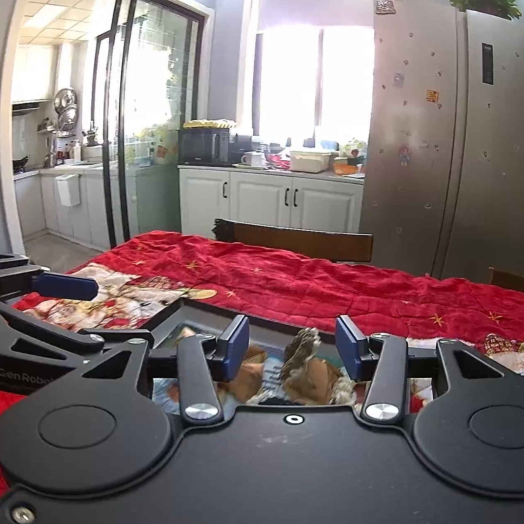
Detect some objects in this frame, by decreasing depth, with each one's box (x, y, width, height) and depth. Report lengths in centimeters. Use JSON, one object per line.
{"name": "white cabinet", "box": [39, 176, 19, 56], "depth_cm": 261.5}
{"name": "white cabinet", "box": [85, 175, 25, 74], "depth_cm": 231.0}
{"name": "white plastic container", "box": [55, 174, 26, 33], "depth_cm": 230.4}
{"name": "white cabinet", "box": [180, 169, 51, 69], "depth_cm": 213.4}
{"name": "black microwave", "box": [179, 127, 73, 39], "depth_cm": 206.4}
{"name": "white cabinet", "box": [229, 172, 63, 55], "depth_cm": 199.7}
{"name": "white plastic container", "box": [290, 149, 47, 24], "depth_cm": 194.9}
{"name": "white cabinet", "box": [291, 177, 72, 56], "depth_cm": 186.8}
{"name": "wooden chair", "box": [212, 219, 161, 43], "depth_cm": 81.8}

